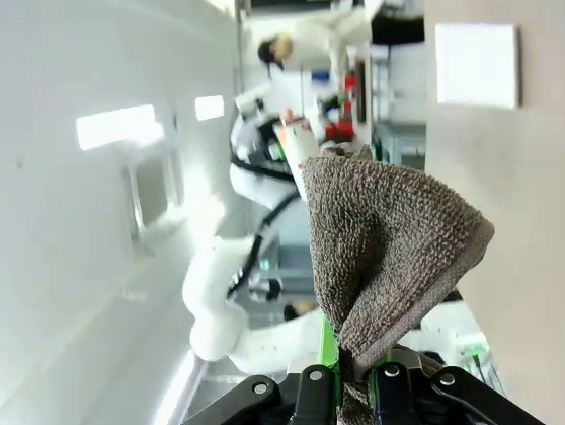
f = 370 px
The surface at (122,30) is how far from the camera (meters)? 2.353 m
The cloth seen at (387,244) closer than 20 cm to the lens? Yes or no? Yes
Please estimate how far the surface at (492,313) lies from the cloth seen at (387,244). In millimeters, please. 482 mm
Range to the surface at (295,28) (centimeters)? 216.3 cm
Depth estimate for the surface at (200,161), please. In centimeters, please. 392.3 cm
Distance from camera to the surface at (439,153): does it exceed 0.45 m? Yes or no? Yes
